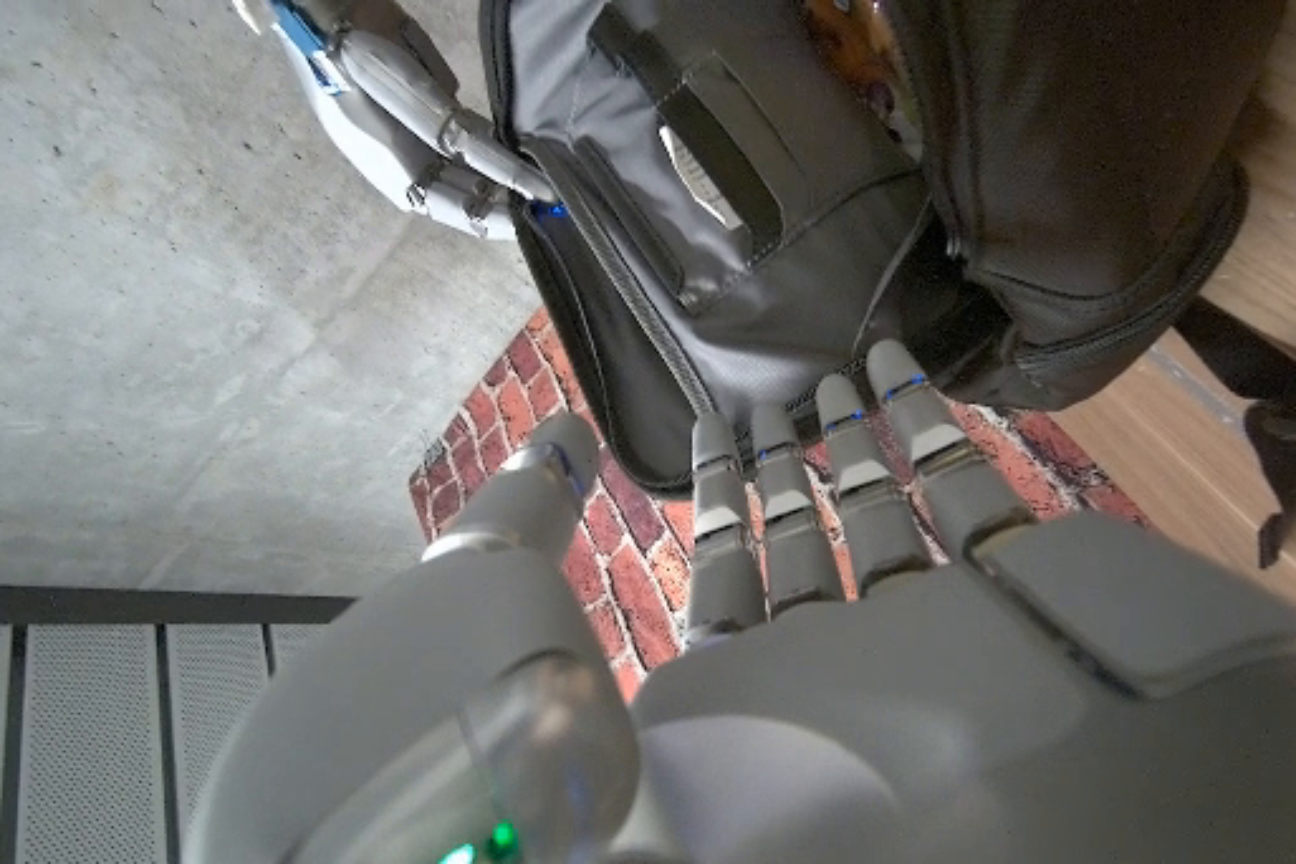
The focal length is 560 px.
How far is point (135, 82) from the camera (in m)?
0.695
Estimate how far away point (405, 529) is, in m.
1.533
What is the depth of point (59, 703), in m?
1.026
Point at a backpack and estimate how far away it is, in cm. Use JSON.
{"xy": [963, 238], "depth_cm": 16.9}
